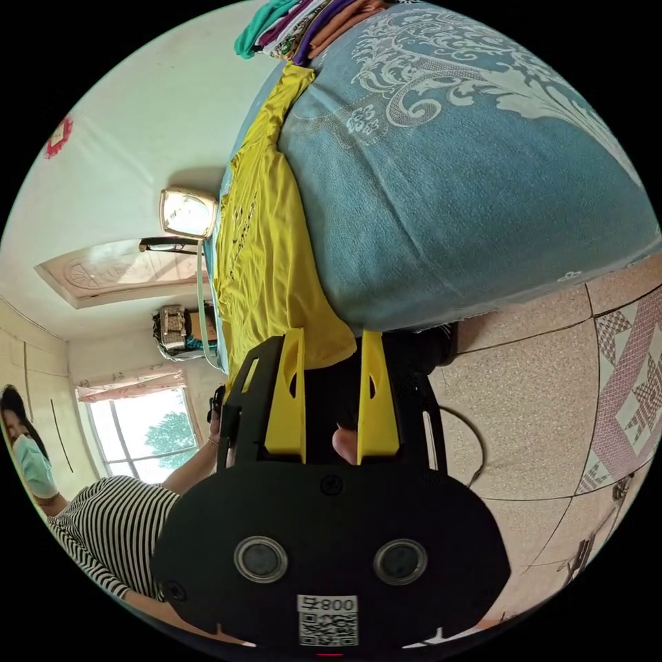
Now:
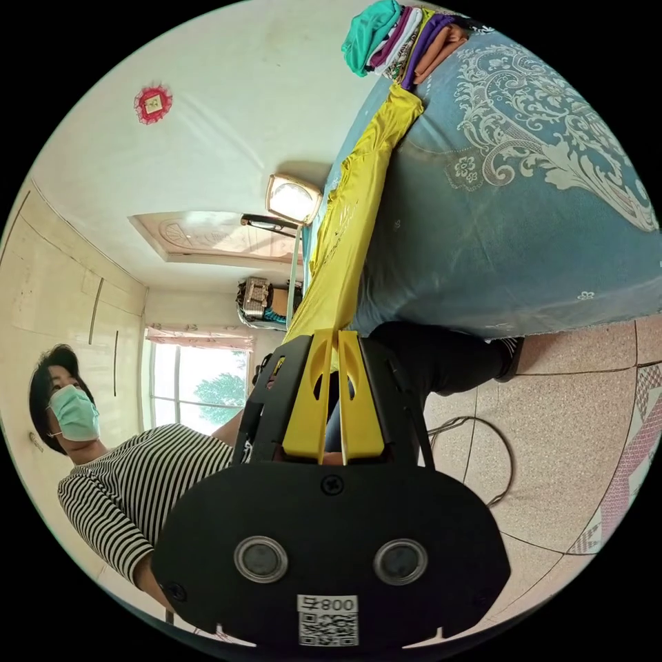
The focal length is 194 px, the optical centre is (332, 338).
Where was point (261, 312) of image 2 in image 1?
[182, 343]
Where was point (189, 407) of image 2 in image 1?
[145, 463]
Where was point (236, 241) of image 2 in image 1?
[140, 271]
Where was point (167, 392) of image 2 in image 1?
[117, 453]
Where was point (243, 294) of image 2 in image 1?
[159, 327]
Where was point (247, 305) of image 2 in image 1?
[166, 338]
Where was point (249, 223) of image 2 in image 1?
[148, 247]
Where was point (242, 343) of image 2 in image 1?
[172, 380]
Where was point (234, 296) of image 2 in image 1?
[150, 331]
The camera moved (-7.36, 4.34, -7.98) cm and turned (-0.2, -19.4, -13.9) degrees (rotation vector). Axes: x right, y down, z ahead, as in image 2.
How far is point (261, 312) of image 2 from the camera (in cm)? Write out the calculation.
Match in image 1: (182, 343)
Lens distortion: too large to triangulate
Depth by eye ≈ 258.6 cm
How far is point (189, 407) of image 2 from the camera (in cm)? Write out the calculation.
Match in image 1: (145, 463)
Lens distortion: too large to triangulate
Depth by eye ≈ 303.2 cm
